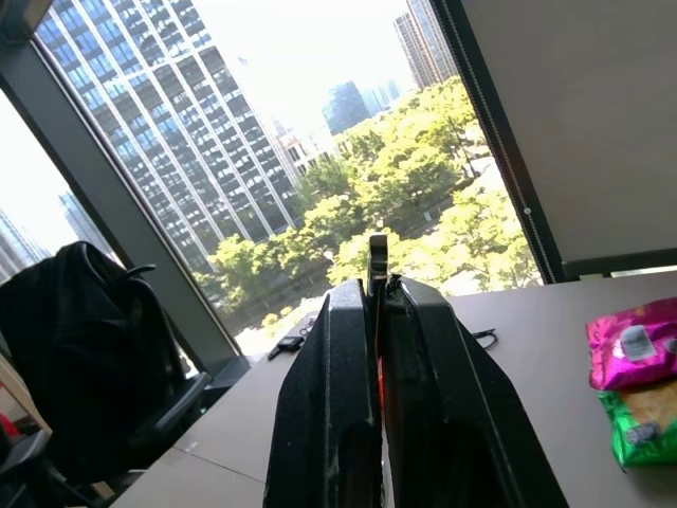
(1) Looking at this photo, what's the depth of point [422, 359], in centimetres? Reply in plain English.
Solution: Measured from the camera, point [422, 359] is 6.9 centimetres away.
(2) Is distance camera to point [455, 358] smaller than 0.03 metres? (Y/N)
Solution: N
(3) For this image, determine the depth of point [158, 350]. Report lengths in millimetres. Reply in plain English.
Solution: The z-distance from the camera to point [158, 350] is 1021 millimetres.
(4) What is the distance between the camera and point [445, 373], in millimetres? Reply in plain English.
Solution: The estimated depth of point [445, 373] from the camera is 65 millimetres.
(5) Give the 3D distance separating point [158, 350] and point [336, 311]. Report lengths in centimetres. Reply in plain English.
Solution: From point [158, 350] to point [336, 311] it is 105.6 centimetres.
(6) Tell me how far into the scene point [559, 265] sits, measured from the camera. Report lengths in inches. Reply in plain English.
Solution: Along the camera's viewing axis, point [559, 265] is 26.4 inches out.
